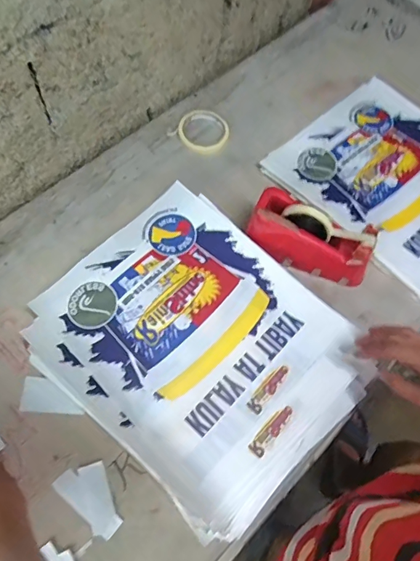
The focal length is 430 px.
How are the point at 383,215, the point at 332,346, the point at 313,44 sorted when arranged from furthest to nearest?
the point at 313,44 → the point at 383,215 → the point at 332,346

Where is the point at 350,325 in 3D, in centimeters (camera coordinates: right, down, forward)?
(20.9, 6.7, 64.8)

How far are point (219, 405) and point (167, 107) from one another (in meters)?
0.64

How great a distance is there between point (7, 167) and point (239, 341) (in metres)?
0.48

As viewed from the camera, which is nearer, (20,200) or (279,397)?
(279,397)

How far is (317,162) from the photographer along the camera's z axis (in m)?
0.83

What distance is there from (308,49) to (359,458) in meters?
1.07

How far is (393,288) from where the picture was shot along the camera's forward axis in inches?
28.69

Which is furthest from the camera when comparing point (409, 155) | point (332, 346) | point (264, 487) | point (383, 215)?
point (409, 155)

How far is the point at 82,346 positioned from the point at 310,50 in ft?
2.72

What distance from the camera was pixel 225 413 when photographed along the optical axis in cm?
59.0

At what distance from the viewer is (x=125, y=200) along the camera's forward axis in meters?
0.77

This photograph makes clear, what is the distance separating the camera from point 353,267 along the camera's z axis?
0.68m

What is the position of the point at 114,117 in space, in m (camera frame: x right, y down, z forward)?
(-0.185, -0.315, 0.841)

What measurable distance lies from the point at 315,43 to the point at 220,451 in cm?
92.7

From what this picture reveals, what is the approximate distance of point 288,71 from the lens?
91.1cm

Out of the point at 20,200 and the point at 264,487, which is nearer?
the point at 264,487

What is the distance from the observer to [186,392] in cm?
60.2

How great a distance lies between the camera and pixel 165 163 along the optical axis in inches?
32.08

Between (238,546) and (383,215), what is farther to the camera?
(383,215)

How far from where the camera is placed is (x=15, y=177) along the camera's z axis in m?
0.76

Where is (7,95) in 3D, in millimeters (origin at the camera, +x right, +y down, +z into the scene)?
(-297, -270, 635)

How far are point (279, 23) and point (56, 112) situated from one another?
0.67 metres
